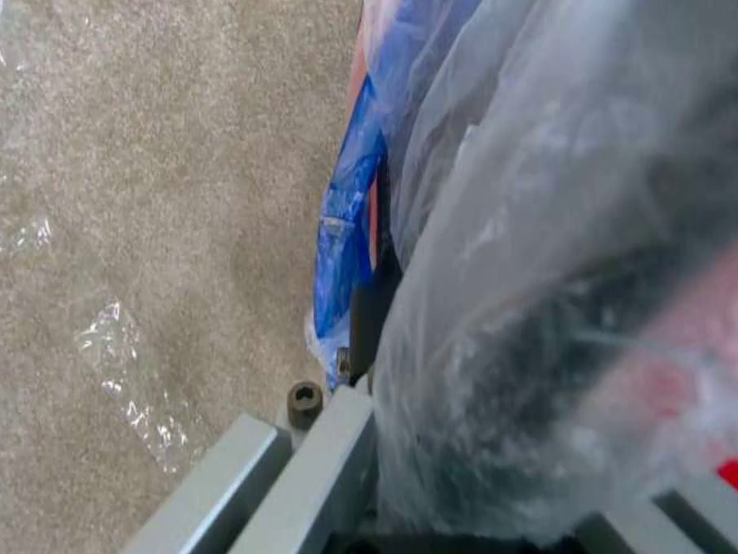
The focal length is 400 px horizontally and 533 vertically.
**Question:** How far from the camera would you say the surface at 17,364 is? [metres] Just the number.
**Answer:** 0.282

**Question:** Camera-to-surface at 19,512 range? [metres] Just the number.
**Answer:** 0.284

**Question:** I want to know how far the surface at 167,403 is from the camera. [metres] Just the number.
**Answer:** 0.308

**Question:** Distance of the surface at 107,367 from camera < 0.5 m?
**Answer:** Yes

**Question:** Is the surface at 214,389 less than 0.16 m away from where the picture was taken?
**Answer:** No

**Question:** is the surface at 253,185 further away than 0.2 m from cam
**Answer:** Yes

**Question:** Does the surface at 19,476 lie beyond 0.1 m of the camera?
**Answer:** Yes

